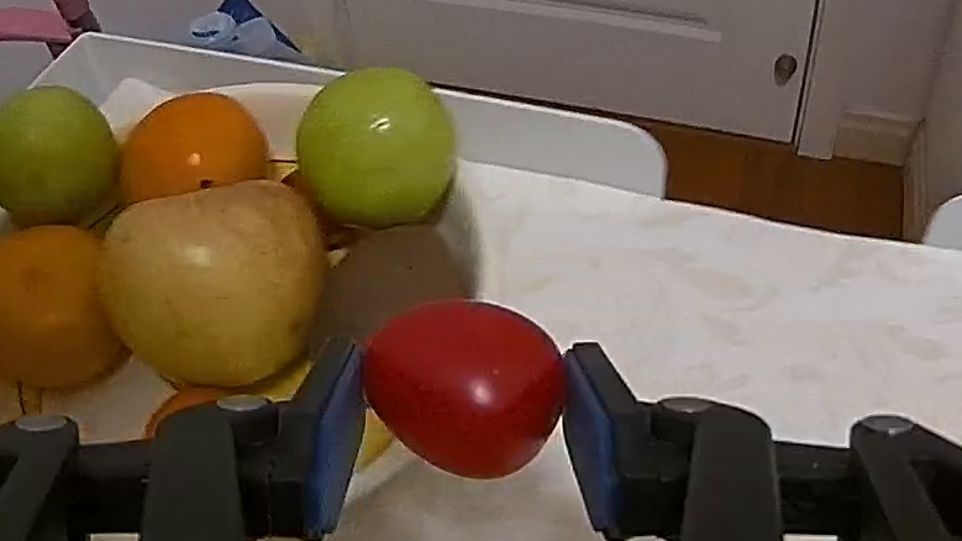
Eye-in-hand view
| the red tomato grip opening | 31 mm |
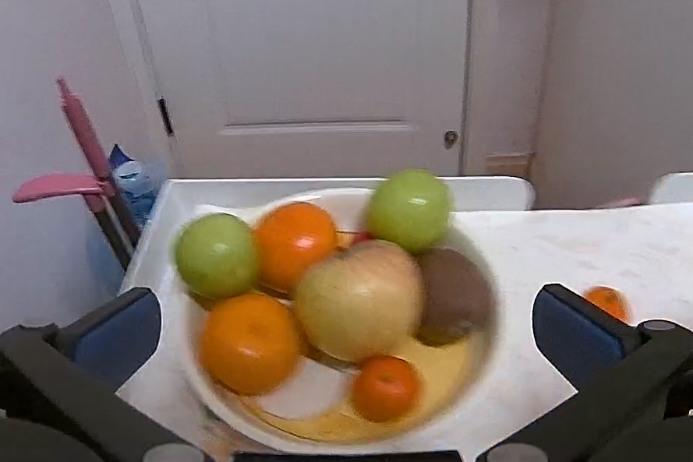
| the large yellow-red apple grip opening | 71 mm |
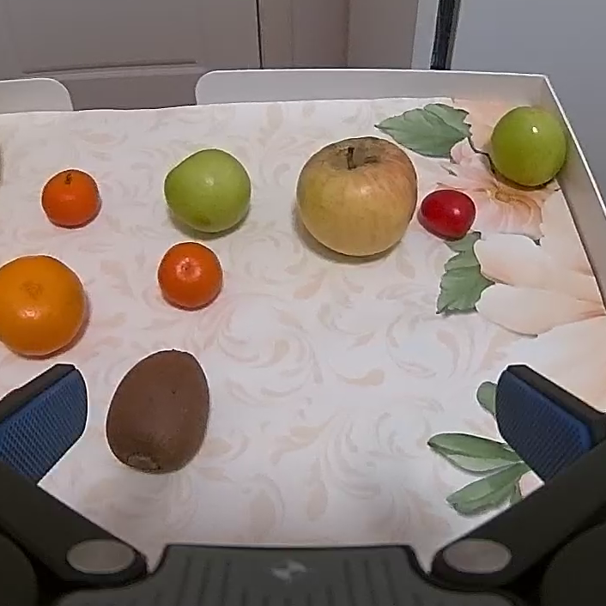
| the green apple at (208, 190) grip opening | 54 mm |
